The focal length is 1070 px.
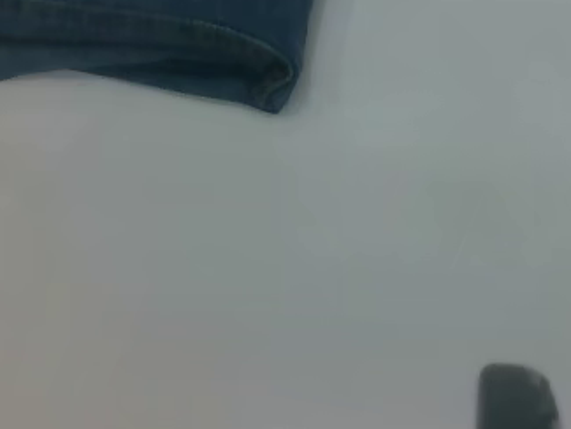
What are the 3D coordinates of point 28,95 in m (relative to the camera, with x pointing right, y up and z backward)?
(-0.127, 0.059, -0.543)

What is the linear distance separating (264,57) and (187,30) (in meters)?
0.043

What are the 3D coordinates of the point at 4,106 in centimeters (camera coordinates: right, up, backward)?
(-13.9, 5.4, -54.3)

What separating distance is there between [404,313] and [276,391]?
63mm

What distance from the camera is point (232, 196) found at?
496 millimetres

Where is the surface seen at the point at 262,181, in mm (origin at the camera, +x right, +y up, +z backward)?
(-11, 15, -497)

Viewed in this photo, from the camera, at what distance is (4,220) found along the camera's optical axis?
1.678 ft

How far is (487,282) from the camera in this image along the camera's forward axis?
45.7cm

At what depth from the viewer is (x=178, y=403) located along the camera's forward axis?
457 millimetres

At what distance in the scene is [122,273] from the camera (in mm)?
488

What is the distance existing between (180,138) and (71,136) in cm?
5.4

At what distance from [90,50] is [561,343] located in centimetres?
27.0

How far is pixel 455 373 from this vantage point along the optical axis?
44.1 cm

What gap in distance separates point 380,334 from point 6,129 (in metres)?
0.215

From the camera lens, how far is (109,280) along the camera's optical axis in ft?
1.601

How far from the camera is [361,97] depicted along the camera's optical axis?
51.0cm

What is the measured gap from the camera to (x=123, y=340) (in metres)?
0.474

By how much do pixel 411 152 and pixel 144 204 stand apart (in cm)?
12.6
